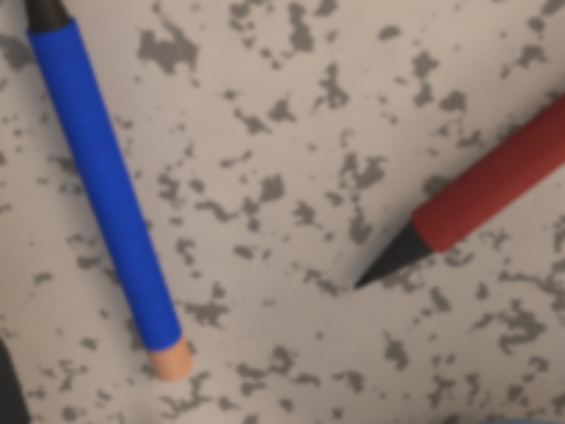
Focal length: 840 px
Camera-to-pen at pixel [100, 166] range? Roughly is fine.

Approx. 189 millimeters.

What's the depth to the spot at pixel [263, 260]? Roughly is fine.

Approx. 214 millimeters.

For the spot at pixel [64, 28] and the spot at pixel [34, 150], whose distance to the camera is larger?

The spot at pixel [34, 150].

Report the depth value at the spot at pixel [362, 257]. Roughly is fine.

Approx. 213 millimeters.

